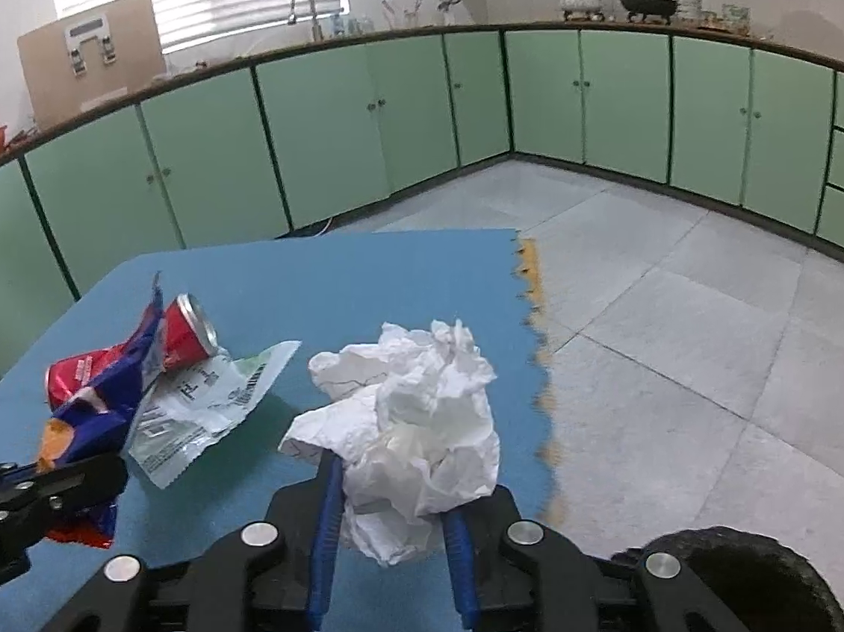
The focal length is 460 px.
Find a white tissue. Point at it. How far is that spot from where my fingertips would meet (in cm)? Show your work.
Where the fingertips would meet: pixel (394, 456), depth ≈ 12.9 cm
White tissue: pixel (408, 421), depth ≈ 10.1 cm
Ahead = object depth − fingertip depth = 10.1 − 12.9 = -2.8 cm
Right of the fingertips ≈ 0.3 cm
Down from the fingertips ≈ -1.6 cm
Distance = √(ahead² + right² + down²) = √((-2.8)² + 0.3² + (-1.6)²) = 3.2 cm
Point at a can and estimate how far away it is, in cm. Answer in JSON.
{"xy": [193, 341], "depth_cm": 30.2}
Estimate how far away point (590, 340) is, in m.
1.075
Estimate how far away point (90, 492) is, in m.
0.135
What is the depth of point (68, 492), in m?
0.125
